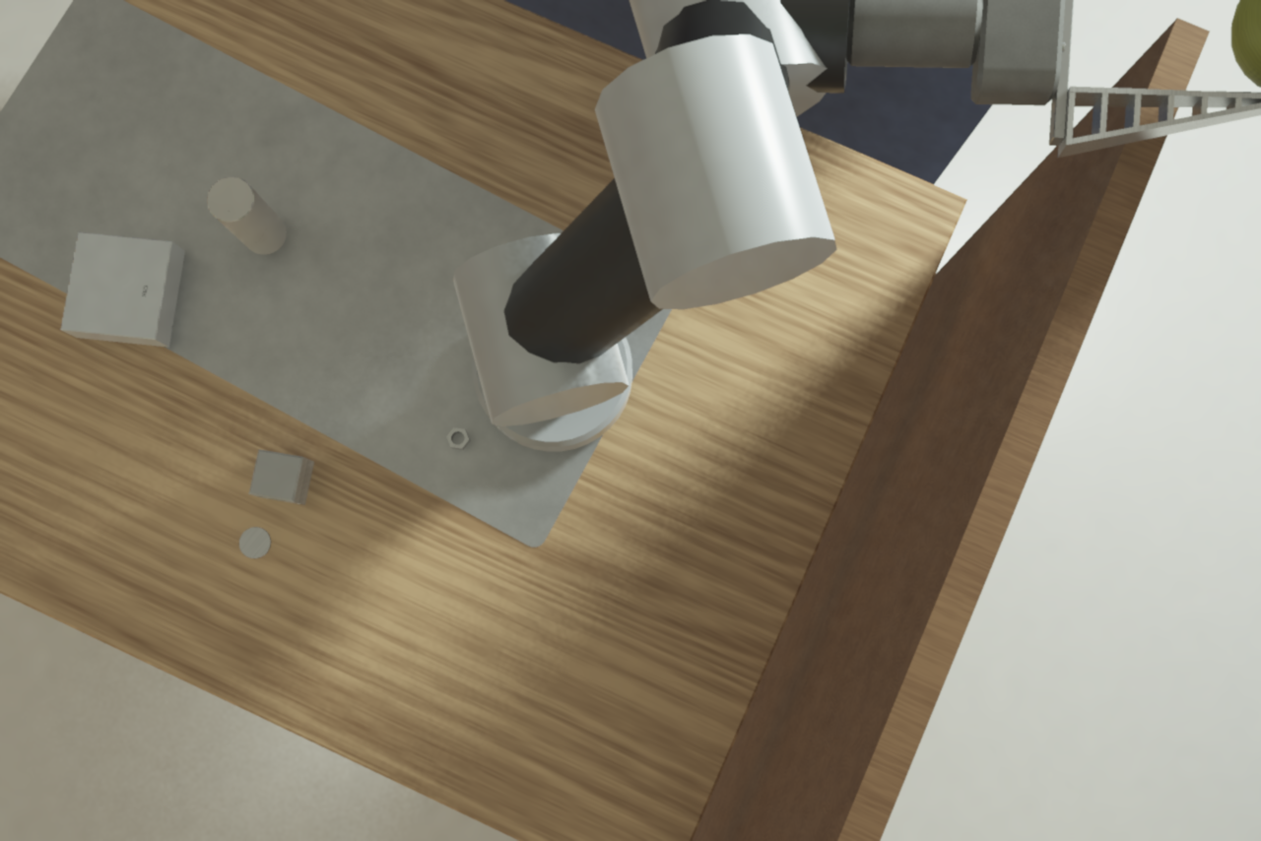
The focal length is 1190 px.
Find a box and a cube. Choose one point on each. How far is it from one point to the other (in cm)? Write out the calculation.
Box: at (123, 290), depth ≈ 95.0 cm
Cube: at (281, 477), depth ≈ 92.3 cm
Offset in the image plane ≈ 20.0 cm
Depth offset = 95.0 − 92.3 = 2.7 cm
Total distance = √(offset in the image plane² + depth offset²) = √(20.0² + 2.7²) = 20.2 cm
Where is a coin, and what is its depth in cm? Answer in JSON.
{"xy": [255, 543], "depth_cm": 94.9}
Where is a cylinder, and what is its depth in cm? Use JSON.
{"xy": [246, 215], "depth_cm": 90.0}
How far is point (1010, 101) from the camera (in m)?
0.652
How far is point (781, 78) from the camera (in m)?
0.584
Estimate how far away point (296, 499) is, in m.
0.926
